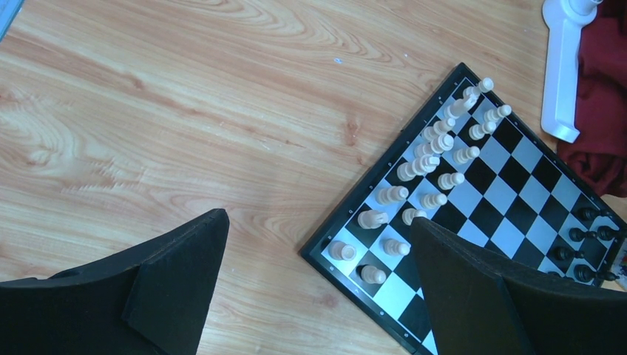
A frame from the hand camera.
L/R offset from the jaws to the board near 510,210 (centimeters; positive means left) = -20
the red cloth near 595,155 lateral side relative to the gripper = right
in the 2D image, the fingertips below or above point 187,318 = above
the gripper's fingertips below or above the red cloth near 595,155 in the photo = below
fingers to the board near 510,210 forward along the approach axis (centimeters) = 12
